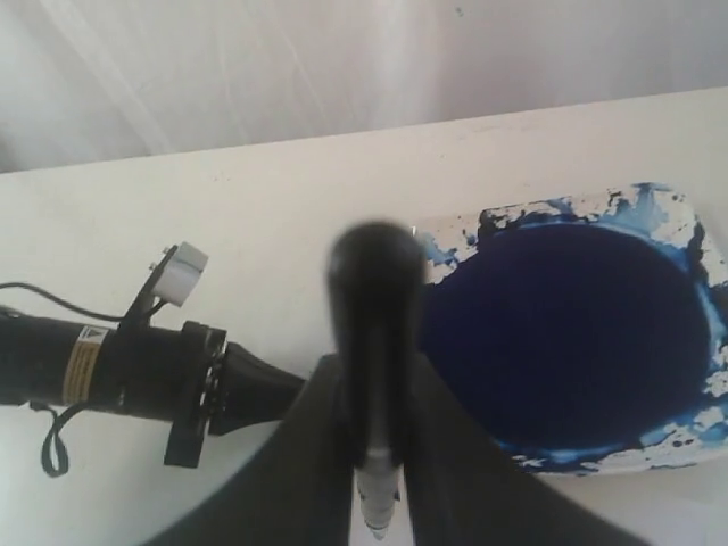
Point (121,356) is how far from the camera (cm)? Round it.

37 centimetres

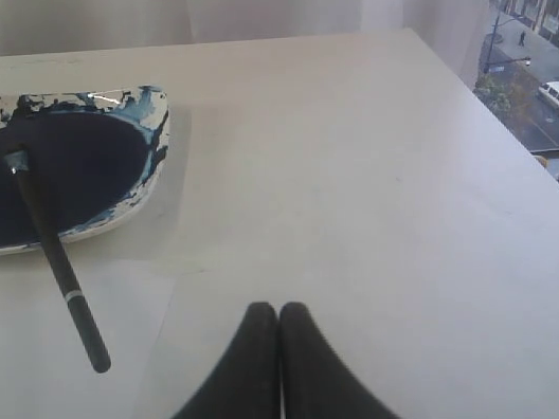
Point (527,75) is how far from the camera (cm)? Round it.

226 centimetres

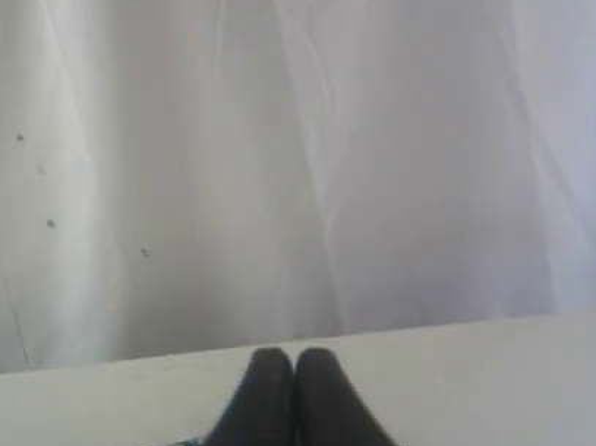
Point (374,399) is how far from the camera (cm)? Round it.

69 centimetres

